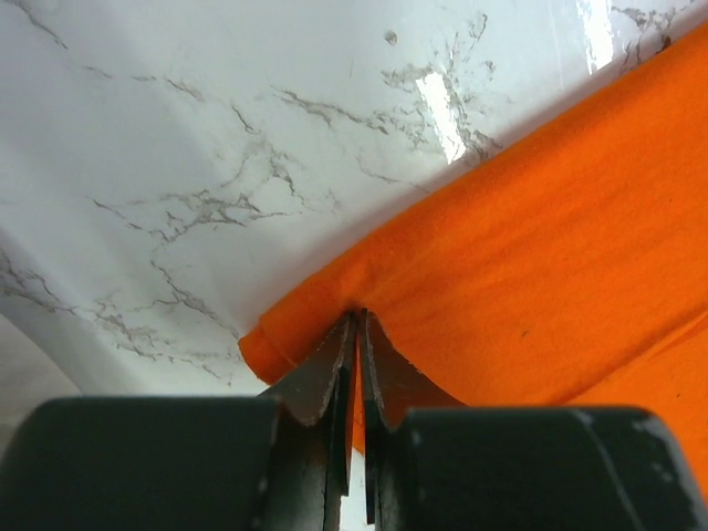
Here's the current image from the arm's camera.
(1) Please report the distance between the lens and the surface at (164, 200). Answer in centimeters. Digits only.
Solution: 12.2
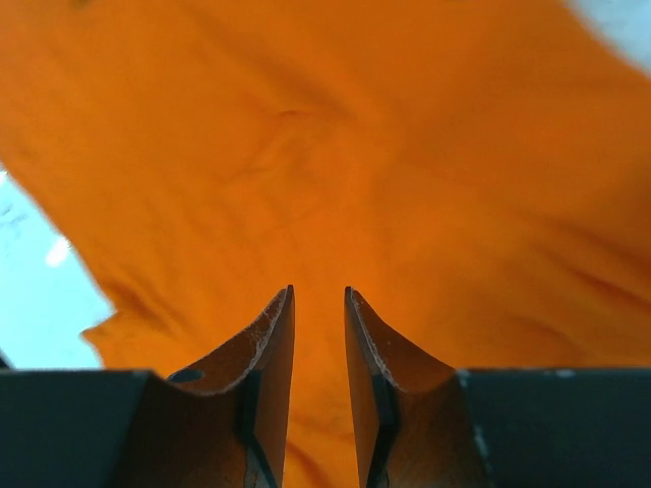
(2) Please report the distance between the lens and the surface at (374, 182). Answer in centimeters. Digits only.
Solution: 19.8
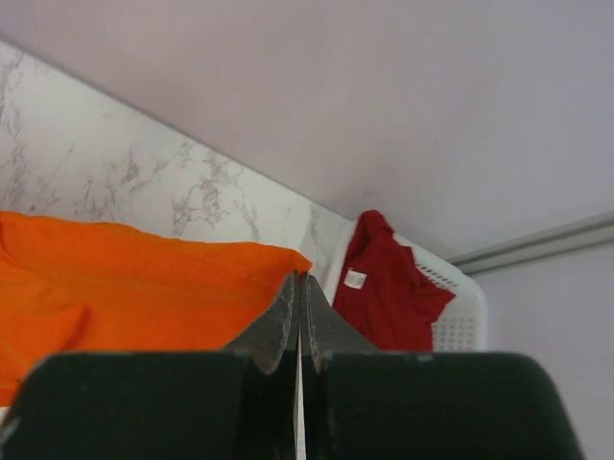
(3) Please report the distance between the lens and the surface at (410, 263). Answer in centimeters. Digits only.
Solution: 49.0
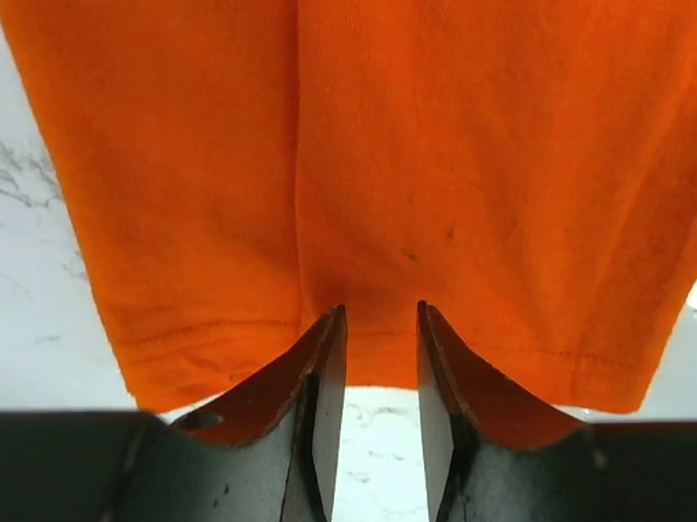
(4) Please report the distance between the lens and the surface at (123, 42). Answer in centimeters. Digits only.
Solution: 13.2
